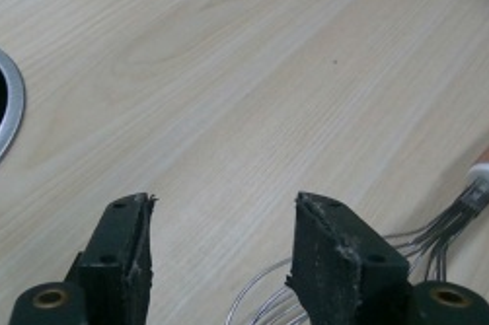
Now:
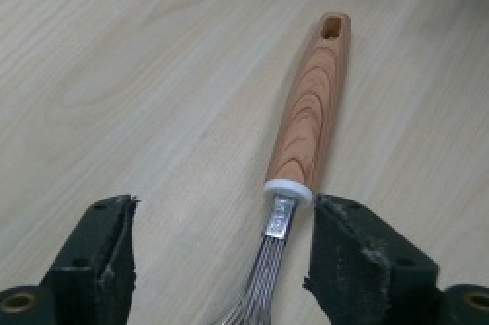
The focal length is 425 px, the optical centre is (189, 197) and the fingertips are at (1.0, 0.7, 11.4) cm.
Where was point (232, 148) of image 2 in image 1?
[273, 107]
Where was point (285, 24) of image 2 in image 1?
[326, 19]
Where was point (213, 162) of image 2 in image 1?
[255, 116]
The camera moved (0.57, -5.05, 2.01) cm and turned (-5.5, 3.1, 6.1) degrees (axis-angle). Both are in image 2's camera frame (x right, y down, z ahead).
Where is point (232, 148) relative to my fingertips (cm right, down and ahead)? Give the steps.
Match in image 1: (273, 107)
Lens distortion: small
Without the rotation = (273, 107) rotated by (5.5, -3.1, -6.1) degrees = (239, 57)
Shift in y = 57 - 148 = -91 px
Pixels from centre = 57 - 197 = -140 px
Depth = (focal length · move down - pixels from centre · move ahead) / shift = (425 · (-5.05) - (-140) · 2.01) / (-91) = (-2146.25 - (-281.4)) / (-91) = -1864.85 / (-91) = 20.5 cm
Right of the camera = (x - centre x) · depth / focal length = (232 - 189) · 20.5 / 425 = 2.1 cm
Down from the camera = (y - centre y) · depth / focal length = (148 - 197) · 20.5 / 425 = -2.4 cm
Offset = (right, down, depth) - fingertips = (2.1, -2.4, 20.5) - (1.0, 0.7, 11.4) = (1.1, -3.1, 9.1) cm
If I closed now, would that point be between the fingertips? no
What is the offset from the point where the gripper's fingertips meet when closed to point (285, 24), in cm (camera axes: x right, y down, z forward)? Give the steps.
Match in image 1: (326, 19)
Lens distortion: small
Without the rotation = (326, 19) rotated by (5.5, -3.1, -6.1) degrees = (285, -41)
Shift in y = -41 - 24 = -65 px
Pixels from centre = -41 - 197 = -238 px
Depth = (focal length · move down - pixels from centre · move ahead) / shift = (425 · (-5.05) - (-238) · 2.01) / (-65) = (-2146.25 - (-478.38)) / (-65) = -1667.87 / (-65) = 25.7 cm
Right of the camera = (x - centre x) · depth / focal length = (285 - 189) · 25.7 / 425 = 5.8 cm
Down from the camera = (y - centre y) · depth / focal length = (24 - 197) · 25.7 / 425 = -10.5 cm
Offset = (right, down, depth) - fingertips = (5.8, -10.5, 25.7) - (1.0, 0.7, 11.4) = (4.8, -11.2, 14.3) cm
If I closed now, would that point be between the fingertips? no
